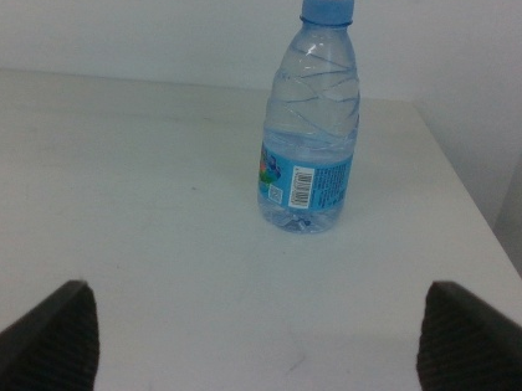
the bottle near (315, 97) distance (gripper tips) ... 0.264 metres
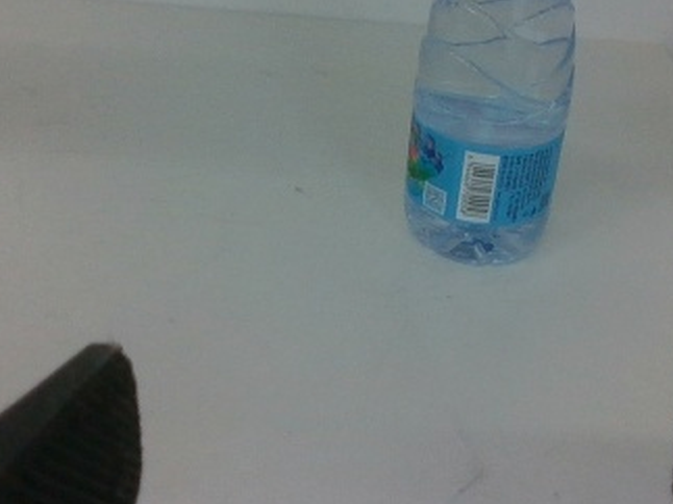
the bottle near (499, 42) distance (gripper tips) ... 0.263 metres
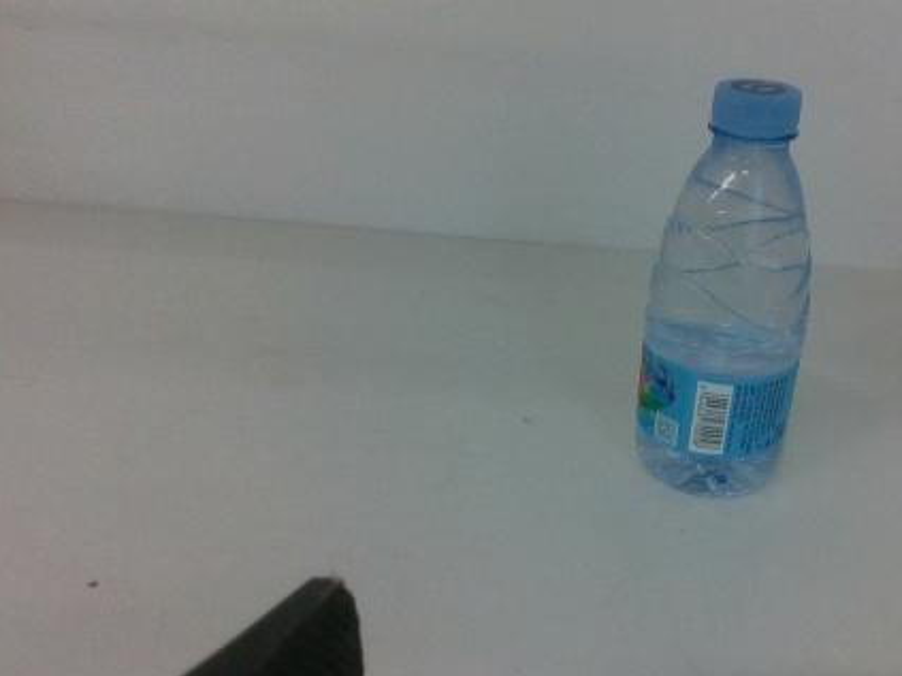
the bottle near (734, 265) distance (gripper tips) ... 0.263 metres
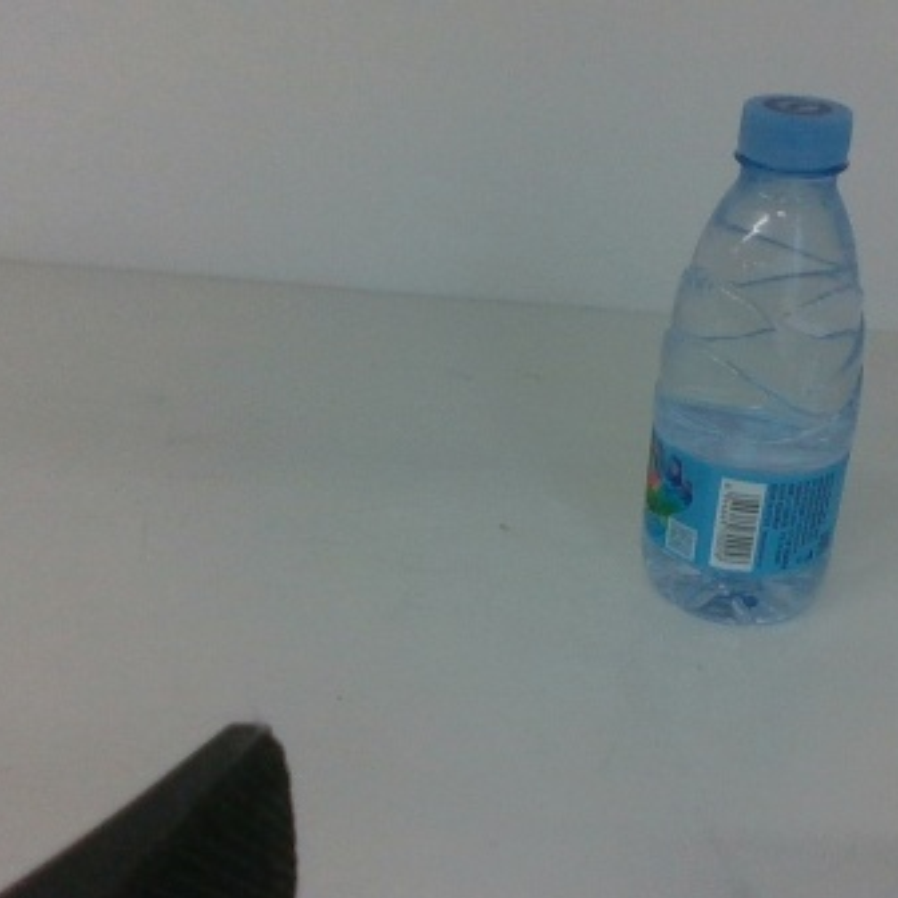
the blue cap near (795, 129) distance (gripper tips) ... 0.270 metres
